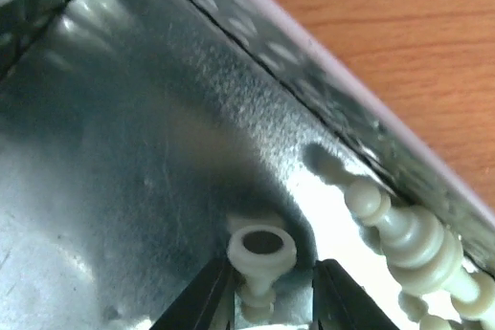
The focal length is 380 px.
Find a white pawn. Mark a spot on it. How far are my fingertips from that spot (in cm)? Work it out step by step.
Where the fingertips would meet: pixel (274, 282), depth ≈ 9.5 cm
White pawn: pixel (262, 252), depth ≈ 9.3 cm
Forward = object depth − fingertip depth = 9.3 − 9.5 = -0.2 cm
Right of the fingertips ≈ -0.3 cm
Down from the fingertips ≈ -0.8 cm
Straight-line distance = √(forward² + right² + down²) = √((-0.2)² + (-0.3)² + (-0.8)²) = 0.9 cm
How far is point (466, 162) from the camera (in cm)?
10.8
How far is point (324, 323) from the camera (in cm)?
8.6
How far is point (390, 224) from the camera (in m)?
0.086
